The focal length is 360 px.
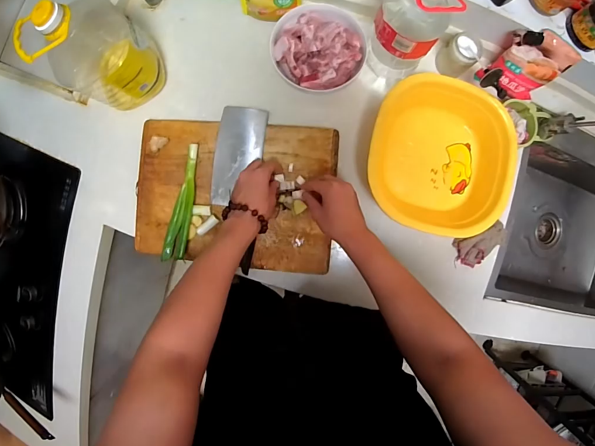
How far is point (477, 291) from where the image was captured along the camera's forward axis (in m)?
0.693

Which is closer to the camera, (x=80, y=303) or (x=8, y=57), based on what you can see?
(x=8, y=57)

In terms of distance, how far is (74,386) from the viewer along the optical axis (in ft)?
2.499

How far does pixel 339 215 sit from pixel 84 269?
0.611 metres

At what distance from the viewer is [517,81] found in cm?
57.6

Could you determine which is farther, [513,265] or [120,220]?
[513,265]

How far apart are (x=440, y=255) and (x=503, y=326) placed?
0.250 meters

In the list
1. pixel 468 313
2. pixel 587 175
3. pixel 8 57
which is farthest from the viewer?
pixel 587 175

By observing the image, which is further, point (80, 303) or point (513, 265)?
point (513, 265)

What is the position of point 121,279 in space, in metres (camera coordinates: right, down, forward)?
(-0.495, 0.170, 0.925)

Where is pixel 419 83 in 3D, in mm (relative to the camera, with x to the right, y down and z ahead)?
(214, -240, 569)

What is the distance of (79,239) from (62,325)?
0.247 meters

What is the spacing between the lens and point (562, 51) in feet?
1.567

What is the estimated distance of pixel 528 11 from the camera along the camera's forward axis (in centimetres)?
48.4

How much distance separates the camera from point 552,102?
65.4 centimetres

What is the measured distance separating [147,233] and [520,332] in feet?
2.832

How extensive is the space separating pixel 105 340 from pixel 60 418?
1.014 ft

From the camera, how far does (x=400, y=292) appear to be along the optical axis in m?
0.451

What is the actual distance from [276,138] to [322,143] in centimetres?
8.8

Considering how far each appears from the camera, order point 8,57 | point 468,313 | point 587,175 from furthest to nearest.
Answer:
point 587,175 > point 468,313 > point 8,57

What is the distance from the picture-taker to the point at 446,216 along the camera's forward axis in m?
0.675

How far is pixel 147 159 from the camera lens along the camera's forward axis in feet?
2.219

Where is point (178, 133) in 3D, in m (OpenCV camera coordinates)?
(-0.236, -0.172, 0.670)
